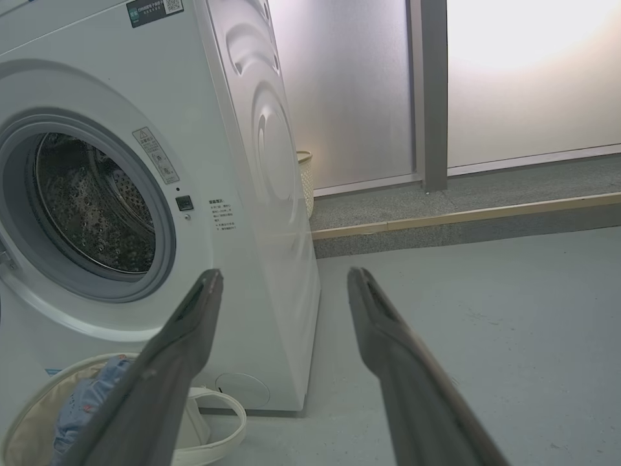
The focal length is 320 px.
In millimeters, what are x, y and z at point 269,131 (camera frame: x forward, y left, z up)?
(569, 75, 182)

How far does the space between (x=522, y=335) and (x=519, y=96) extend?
94.4cm

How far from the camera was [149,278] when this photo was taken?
54.2 cm

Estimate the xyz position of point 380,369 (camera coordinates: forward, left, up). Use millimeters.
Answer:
(83, -17, -35)

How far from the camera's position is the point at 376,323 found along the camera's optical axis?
3.42 inches

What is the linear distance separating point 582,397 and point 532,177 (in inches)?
35.09

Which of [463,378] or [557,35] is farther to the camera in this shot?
[557,35]

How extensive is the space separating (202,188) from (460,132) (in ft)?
3.99

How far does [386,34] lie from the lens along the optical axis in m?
1.23

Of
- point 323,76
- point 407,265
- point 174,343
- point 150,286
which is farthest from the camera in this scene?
point 323,76

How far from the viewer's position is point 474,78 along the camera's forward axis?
1231mm

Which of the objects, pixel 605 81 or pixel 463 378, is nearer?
pixel 463 378

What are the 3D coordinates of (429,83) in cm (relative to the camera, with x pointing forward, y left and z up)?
(116.3, -42.1, 53.3)

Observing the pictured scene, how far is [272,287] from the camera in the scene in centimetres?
51.3

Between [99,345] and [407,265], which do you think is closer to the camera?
[99,345]

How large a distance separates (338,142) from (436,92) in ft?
1.40

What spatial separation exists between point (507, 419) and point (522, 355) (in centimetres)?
17.4

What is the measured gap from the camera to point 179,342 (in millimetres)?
74

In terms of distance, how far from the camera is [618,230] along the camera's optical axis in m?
1.06

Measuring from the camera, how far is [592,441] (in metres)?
0.53

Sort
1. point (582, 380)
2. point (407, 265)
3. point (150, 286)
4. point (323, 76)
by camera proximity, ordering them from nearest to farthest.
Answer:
point (150, 286), point (582, 380), point (407, 265), point (323, 76)

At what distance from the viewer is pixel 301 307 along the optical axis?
28.10 inches

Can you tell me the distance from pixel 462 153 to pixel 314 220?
68.0cm
